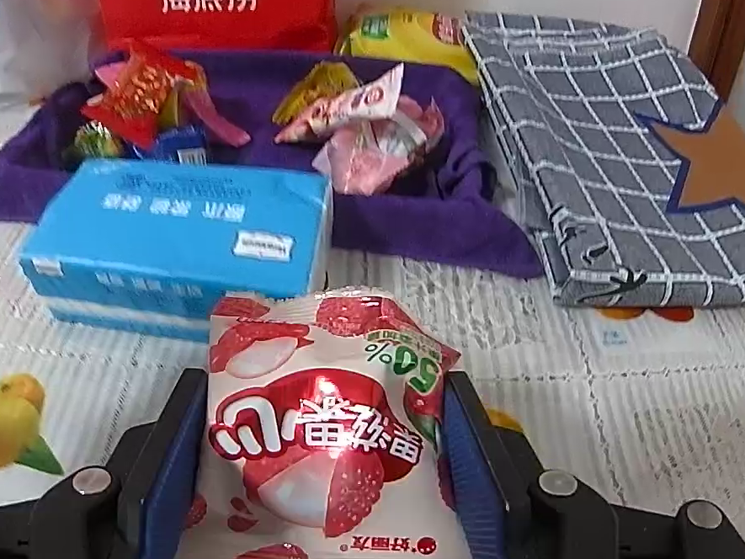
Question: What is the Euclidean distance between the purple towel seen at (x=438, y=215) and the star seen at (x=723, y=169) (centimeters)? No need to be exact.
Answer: 28 cm

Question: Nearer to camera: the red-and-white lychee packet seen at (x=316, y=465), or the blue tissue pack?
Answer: the red-and-white lychee packet

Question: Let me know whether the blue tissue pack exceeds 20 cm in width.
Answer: no

